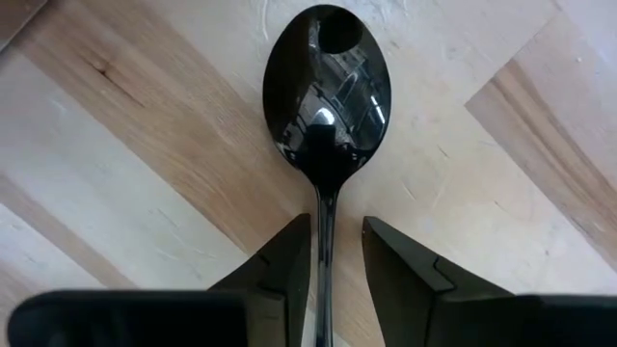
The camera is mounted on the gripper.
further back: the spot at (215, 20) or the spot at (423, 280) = spot at (215, 20)
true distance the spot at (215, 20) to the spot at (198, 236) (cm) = 7
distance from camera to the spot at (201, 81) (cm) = 10
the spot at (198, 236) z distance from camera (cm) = 11
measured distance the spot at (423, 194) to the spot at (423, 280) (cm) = 5
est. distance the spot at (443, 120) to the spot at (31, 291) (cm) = 15
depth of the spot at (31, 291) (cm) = 11
